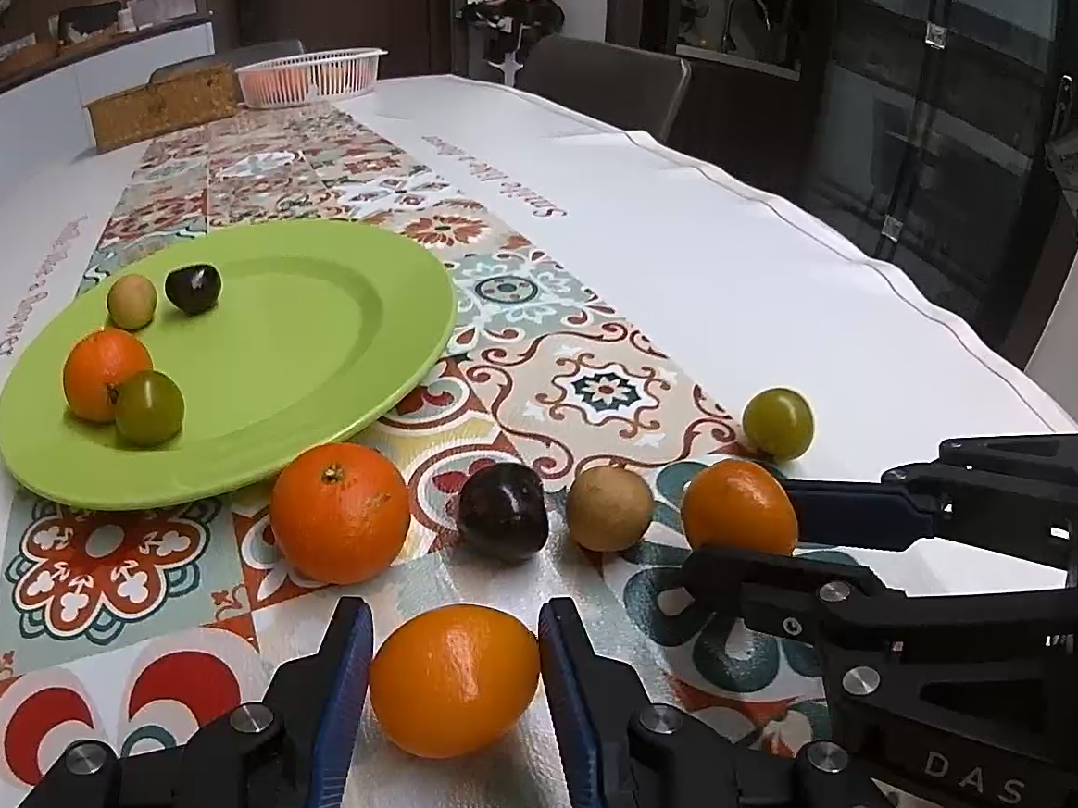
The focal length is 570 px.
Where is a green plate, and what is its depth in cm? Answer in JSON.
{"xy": [330, 316], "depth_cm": 25.4}
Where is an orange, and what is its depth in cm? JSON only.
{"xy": [453, 677], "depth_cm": 10.5}
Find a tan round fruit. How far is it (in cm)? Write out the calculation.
Position in the image: (607, 509)
Endpoints: (566, 499), (651, 520)
Apparent size = √((651 - 566)² + (520 - 499)²) = 88 px
Actual size ≈ 2.6 cm
Depth = focal length · actual size / apparent size = 570 · 2.6 / 88 = 16.8 cm
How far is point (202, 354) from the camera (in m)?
0.240
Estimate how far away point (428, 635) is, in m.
0.111
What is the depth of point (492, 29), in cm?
165.0
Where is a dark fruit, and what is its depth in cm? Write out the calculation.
Position in the image: (499, 509)
Endpoints: (502, 464), (502, 559)
Apparent size = 559 - 464 = 95 px
Actual size ≈ 2.7 cm
Depth = focal length · actual size / apparent size = 570 · 2.7 / 95 = 16.2 cm
